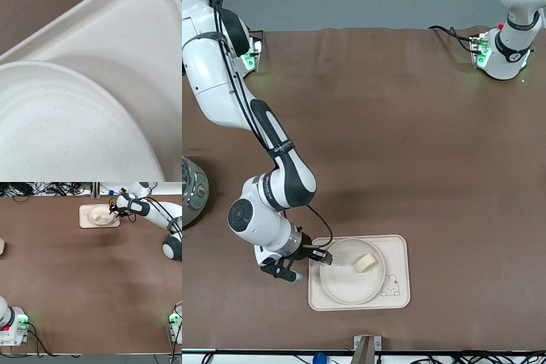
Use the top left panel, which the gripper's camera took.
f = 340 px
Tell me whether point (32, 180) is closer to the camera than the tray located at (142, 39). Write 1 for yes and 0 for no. 0
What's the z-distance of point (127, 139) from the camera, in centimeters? 20.0 cm
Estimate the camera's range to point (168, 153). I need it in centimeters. 18.8 cm
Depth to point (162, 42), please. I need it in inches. 7.5 in
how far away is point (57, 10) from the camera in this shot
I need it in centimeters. 24.5 cm
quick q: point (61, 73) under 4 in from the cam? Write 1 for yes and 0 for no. 0
